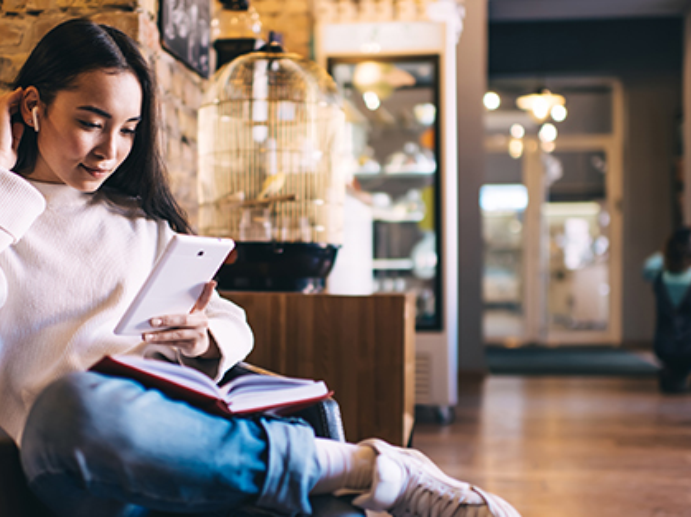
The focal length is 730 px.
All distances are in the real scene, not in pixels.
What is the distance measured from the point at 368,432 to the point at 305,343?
1.01 feet

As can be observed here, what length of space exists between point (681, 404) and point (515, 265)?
4137 millimetres

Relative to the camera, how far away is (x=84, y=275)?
1322 mm

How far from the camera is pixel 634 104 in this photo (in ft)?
27.4

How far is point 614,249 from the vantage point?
331 inches

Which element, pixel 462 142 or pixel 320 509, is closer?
pixel 320 509

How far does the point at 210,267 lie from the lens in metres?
1.23

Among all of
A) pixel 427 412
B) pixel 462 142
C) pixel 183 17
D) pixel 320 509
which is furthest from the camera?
pixel 462 142

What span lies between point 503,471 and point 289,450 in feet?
6.65

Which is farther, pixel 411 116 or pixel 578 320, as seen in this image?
pixel 578 320

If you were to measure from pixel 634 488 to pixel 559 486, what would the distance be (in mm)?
263

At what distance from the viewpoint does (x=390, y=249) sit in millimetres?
4439

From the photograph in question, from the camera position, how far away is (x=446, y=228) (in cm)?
392

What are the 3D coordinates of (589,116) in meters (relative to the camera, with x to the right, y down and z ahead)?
(2.79, -1.63, 8.47)

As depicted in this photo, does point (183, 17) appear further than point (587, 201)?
No

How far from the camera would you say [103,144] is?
1.33 m

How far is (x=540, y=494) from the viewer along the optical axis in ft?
8.51

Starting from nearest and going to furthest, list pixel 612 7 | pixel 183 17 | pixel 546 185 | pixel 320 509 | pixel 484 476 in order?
pixel 320 509
pixel 183 17
pixel 484 476
pixel 612 7
pixel 546 185

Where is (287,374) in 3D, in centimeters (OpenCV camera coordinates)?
(-16, 33, 202)

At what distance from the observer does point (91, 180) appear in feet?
4.44

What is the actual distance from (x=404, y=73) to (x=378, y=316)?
250 centimetres

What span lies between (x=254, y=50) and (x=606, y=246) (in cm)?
682

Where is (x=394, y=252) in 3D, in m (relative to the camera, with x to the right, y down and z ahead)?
(0.30, -0.04, 4.43)
